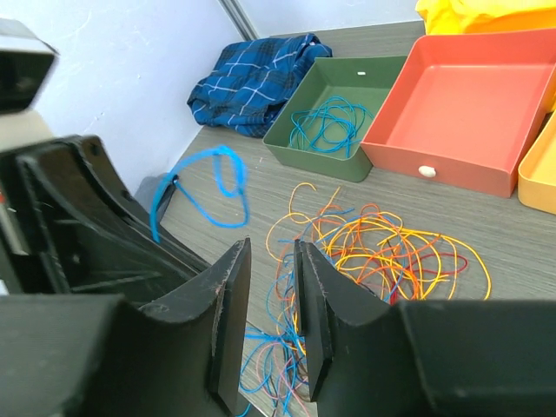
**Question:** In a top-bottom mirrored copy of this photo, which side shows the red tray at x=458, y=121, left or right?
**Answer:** Right.

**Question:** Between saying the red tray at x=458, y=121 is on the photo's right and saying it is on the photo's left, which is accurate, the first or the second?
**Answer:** The first.

